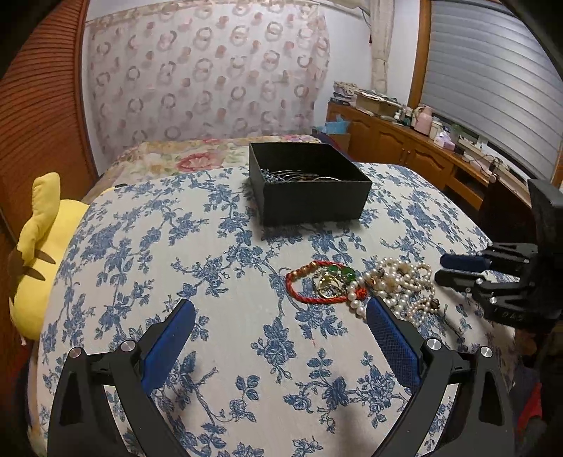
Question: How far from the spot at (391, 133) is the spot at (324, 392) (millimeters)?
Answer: 1734 millimetres

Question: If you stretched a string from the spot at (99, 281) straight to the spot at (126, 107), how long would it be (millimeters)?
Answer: 2068 millimetres

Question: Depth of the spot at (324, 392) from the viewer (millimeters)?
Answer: 120 millimetres

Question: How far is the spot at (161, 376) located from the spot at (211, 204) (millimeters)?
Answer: 230 millimetres

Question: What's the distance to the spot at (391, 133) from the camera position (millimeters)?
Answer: 1353 millimetres

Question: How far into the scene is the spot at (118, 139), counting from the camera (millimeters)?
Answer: 1455 millimetres

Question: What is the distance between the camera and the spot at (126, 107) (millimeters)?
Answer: 1304 millimetres

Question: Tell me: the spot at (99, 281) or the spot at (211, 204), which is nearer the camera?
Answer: The spot at (99, 281)

